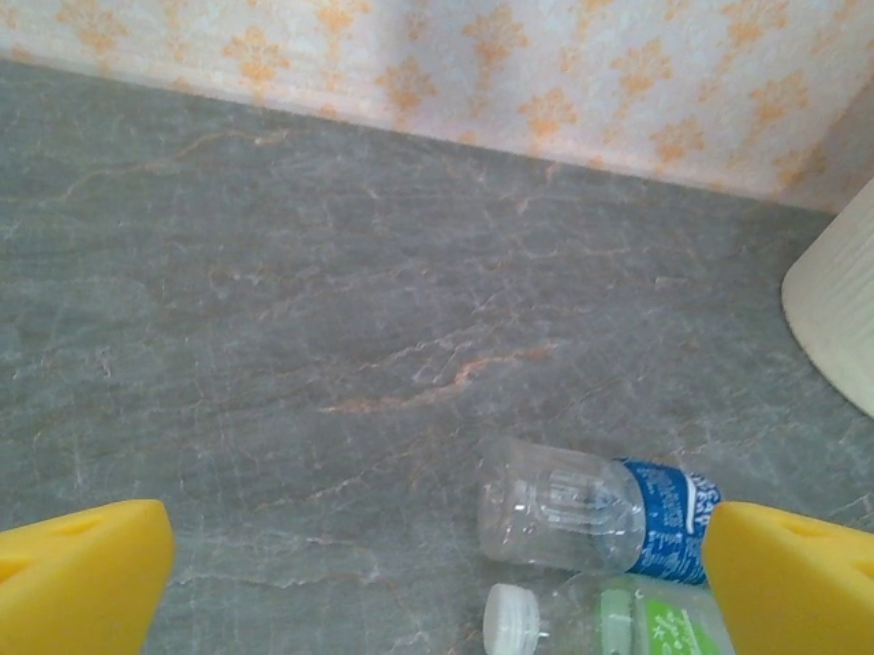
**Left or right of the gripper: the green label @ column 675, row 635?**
Right.

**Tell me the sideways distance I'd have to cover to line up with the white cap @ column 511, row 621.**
Right: 1.4in.

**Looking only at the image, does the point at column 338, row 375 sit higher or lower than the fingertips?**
Higher.

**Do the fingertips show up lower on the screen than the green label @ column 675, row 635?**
No.

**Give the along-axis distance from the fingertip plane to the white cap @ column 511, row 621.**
3.6in.

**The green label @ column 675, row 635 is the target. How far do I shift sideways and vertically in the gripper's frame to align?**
Right: 4.2in; down: 6.1in.

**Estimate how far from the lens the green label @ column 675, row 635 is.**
9.3in.

